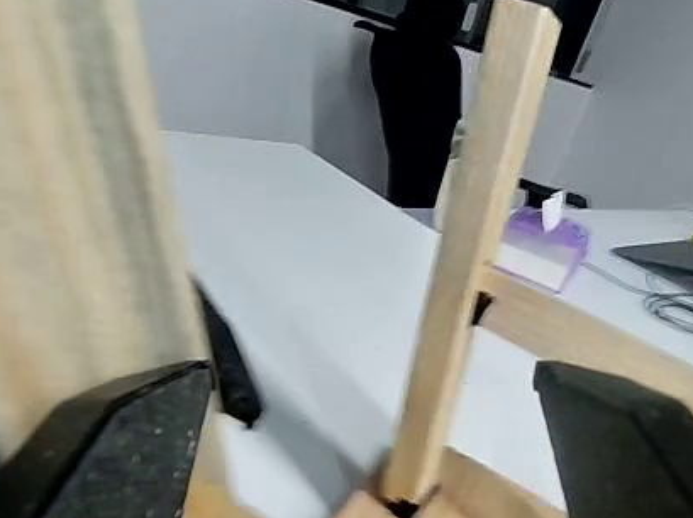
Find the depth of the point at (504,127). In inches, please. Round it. Approximately 6 inches.
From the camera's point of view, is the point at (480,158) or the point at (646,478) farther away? The point at (480,158).
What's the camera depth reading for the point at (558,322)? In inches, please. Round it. It's about 8 inches away.
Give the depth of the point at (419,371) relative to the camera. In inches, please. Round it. Somewhere near 8 inches.
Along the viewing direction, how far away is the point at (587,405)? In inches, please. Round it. It's about 3 inches away.
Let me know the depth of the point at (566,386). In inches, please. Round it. Somewhere near 3 inches.
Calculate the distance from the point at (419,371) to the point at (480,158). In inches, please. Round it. I'd say 3 inches.
